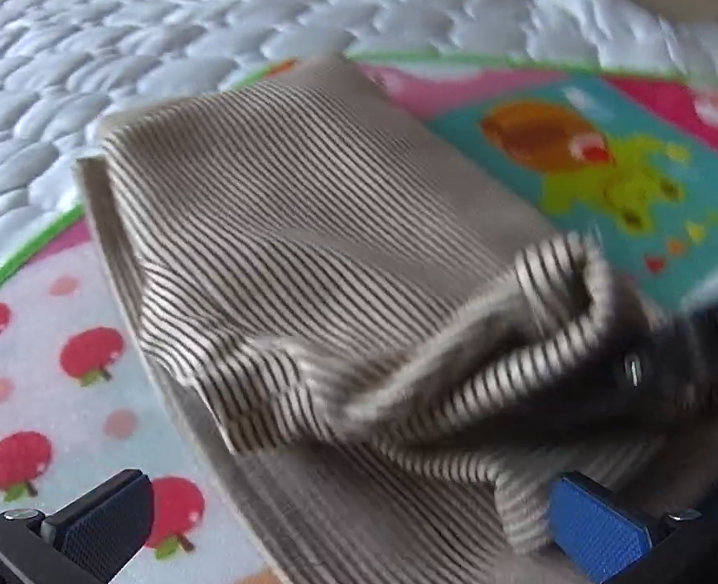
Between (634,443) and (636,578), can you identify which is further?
(634,443)

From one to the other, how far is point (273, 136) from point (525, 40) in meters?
0.342

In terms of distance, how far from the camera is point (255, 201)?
260mm

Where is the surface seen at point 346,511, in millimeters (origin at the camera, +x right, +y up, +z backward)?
(-4, -71, -192)

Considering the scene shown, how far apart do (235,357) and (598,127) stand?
314 millimetres

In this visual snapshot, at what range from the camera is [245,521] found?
189mm

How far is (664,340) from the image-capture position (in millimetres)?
150

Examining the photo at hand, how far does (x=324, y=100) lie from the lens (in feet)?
0.979

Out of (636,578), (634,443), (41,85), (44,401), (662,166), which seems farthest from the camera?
(41,85)

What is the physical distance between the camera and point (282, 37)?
0.494 metres

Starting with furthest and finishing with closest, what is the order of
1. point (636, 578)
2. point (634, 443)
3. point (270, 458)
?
point (270, 458), point (634, 443), point (636, 578)

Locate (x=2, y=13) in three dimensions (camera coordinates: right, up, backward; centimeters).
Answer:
(-41.7, 33.5, -59.3)

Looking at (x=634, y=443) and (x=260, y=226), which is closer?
(x=634, y=443)

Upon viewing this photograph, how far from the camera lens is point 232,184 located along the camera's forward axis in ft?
0.872

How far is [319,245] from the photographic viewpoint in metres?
0.245

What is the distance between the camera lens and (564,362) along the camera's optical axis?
155 millimetres

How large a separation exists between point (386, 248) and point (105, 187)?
0.475 ft

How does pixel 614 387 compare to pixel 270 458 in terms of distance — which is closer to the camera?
pixel 614 387

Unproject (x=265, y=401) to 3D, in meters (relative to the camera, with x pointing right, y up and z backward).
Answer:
(-0.029, -0.034, -0.193)

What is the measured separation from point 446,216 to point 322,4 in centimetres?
38.2

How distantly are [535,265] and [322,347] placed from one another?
0.078 meters

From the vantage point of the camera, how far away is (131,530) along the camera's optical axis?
0.387 ft

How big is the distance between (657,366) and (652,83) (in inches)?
15.19
